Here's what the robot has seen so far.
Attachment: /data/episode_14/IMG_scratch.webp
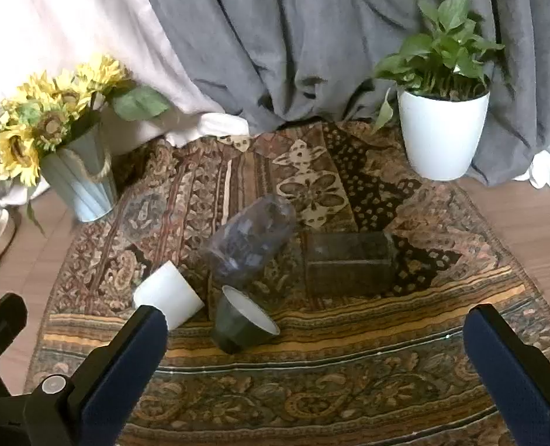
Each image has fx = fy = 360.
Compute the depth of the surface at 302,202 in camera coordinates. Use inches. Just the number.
21.2

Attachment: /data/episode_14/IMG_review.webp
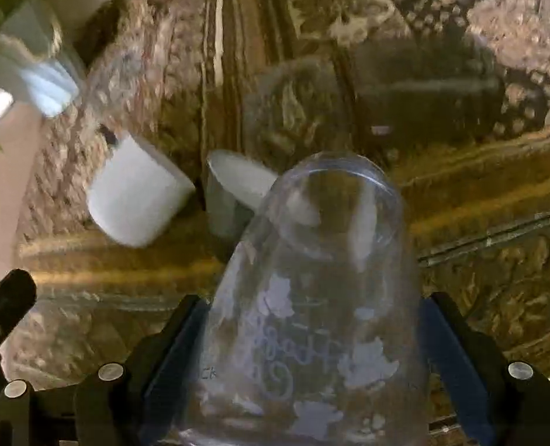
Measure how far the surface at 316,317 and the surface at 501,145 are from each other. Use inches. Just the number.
7.9

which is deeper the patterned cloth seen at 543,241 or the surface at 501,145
surface at 501,145

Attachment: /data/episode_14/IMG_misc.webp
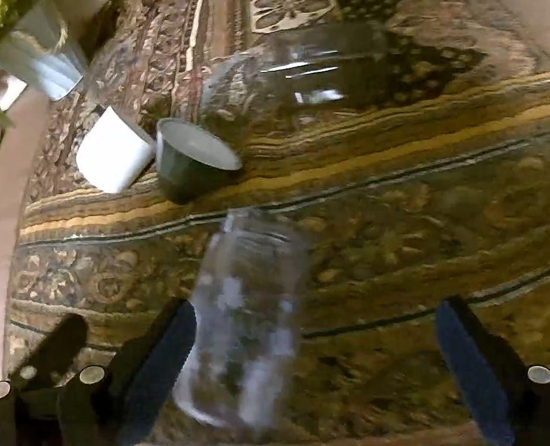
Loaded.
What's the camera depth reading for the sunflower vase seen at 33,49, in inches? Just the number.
15.6

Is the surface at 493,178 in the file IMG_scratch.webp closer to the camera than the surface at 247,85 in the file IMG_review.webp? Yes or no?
No

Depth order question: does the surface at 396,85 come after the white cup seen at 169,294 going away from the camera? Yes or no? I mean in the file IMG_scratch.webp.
Yes

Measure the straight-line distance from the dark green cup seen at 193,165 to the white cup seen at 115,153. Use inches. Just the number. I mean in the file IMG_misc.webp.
3.9

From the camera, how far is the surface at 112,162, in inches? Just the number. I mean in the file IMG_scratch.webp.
25.7

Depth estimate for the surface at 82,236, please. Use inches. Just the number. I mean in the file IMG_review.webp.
12.1

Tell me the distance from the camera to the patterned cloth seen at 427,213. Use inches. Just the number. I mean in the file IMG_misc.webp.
9.0

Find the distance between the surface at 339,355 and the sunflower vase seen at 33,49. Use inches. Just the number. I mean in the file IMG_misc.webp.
21.9

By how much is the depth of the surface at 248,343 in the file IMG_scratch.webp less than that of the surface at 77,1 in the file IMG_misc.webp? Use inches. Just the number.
4.3

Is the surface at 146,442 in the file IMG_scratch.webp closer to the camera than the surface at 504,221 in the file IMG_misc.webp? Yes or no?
No

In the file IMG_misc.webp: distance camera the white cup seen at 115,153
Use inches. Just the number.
11.8

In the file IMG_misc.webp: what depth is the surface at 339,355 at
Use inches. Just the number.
8.5

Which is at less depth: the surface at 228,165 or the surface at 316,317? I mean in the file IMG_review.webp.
surface at 316,317

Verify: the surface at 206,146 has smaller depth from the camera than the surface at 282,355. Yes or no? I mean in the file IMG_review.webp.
No

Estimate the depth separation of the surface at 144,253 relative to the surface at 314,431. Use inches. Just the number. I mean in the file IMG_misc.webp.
4.1

